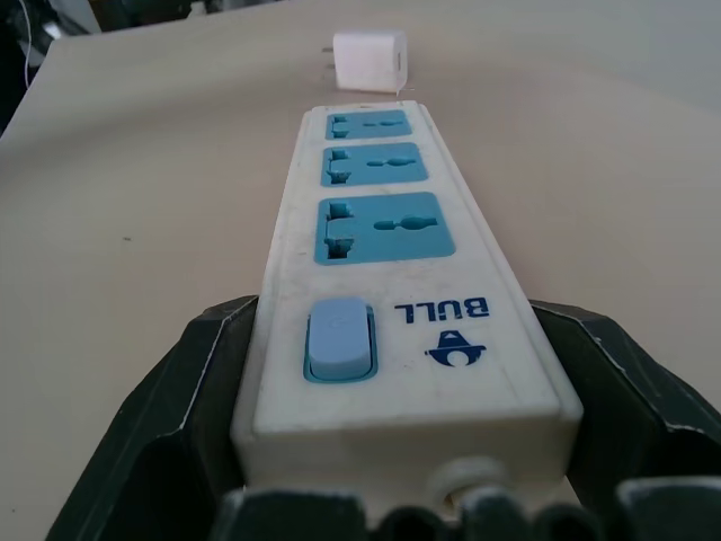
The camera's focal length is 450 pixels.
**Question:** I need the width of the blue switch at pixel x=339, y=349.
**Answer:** 1.1 centimetres.

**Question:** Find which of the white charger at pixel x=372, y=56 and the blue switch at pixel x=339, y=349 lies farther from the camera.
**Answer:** The white charger.

